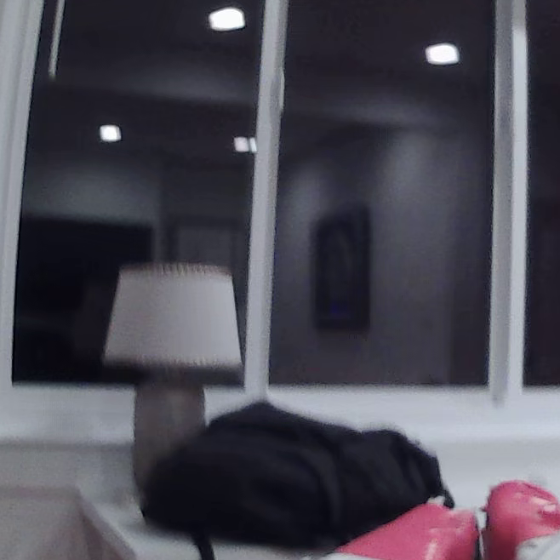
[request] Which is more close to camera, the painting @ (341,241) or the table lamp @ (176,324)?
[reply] the table lamp
